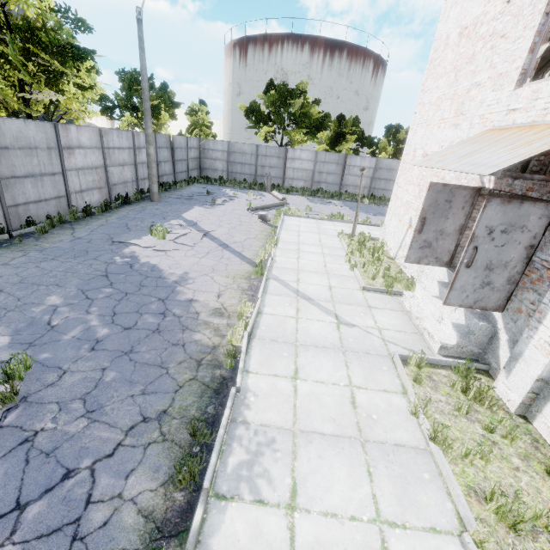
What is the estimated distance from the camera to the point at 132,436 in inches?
148

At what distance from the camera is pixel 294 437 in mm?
3988

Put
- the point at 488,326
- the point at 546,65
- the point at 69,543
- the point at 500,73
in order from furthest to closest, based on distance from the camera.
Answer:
the point at 546,65
the point at 500,73
the point at 488,326
the point at 69,543

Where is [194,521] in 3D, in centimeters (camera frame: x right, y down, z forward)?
(-85, 259, 289)

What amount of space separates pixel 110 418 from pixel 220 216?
12374 millimetres

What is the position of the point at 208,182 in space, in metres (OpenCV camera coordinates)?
(-6.10, -8.46, 25.17)

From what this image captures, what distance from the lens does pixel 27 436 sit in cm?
364

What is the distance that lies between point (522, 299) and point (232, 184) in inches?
898

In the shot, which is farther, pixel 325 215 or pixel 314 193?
pixel 314 193

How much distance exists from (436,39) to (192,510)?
49.2 ft

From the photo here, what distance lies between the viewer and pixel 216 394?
14.8ft

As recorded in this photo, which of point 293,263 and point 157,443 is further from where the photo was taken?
point 293,263

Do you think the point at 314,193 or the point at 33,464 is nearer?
the point at 33,464

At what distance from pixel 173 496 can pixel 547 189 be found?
7.49 m

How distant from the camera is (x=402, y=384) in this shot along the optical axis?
16.9ft

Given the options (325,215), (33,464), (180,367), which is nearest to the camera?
(33,464)

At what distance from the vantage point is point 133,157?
54.6ft

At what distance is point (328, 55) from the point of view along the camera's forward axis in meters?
74.0

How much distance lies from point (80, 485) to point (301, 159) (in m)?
28.1

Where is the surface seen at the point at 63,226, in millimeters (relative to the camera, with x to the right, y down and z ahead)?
(-8552, -1960, 11102)

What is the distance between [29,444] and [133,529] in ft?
6.12

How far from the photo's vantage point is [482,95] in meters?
7.06

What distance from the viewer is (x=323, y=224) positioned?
15703mm
